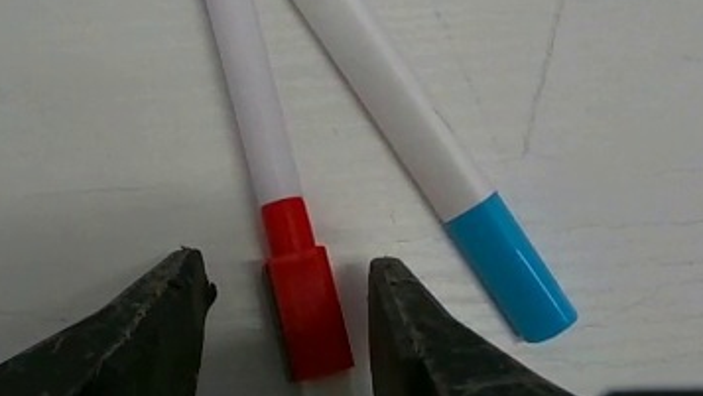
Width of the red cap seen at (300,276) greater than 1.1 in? no
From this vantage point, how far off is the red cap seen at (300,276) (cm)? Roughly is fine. 15 cm
